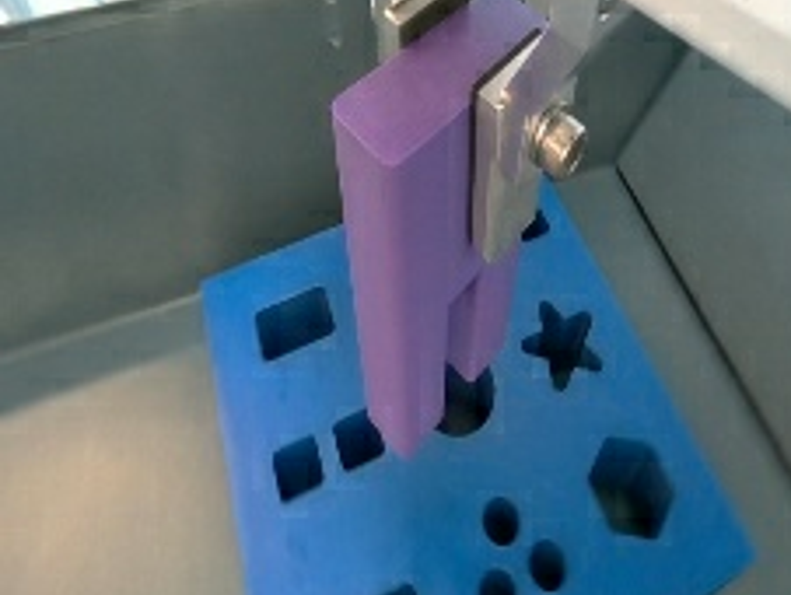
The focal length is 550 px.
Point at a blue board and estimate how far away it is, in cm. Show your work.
Location: (519, 554)
Edges: (236, 515), (687, 432)
Size in the image = sqrt((687 - 236)^2 + (515 - 432)^2) = 459 px
Real size ≈ 23.4 cm
Distance from the camera = focal length * real size / size in the image = 550 * 23.4 / 459 = 28.0 cm
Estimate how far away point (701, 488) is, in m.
0.28
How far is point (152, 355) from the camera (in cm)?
36.3
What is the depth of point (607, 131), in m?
0.43
